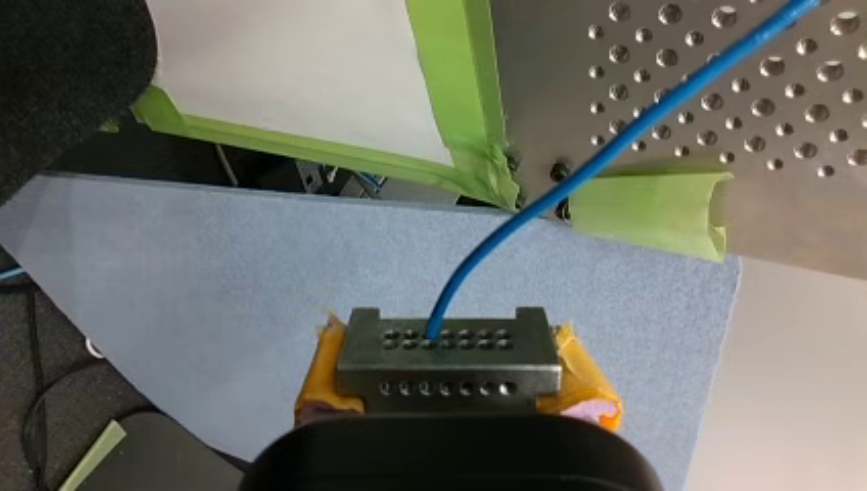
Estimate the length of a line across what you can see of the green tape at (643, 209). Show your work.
Actual size ≈ 7.5 cm
Edge pixels: (569, 204), (707, 215)
Apparent size = √((707 - 569)² + (215 - 204)²) = 138 px
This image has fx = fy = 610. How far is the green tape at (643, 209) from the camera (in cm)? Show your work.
Depth = focal length × actual size / apparent size = 610 × 7.5 / 138 = 33.2 cm
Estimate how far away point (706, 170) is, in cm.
29.7
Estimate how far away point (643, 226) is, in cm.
32.7
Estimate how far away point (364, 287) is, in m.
0.474
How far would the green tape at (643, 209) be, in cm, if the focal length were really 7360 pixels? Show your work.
Depth = focal length × actual size / apparent size = 7360 × 7.5 / 138 = 400.0 cm
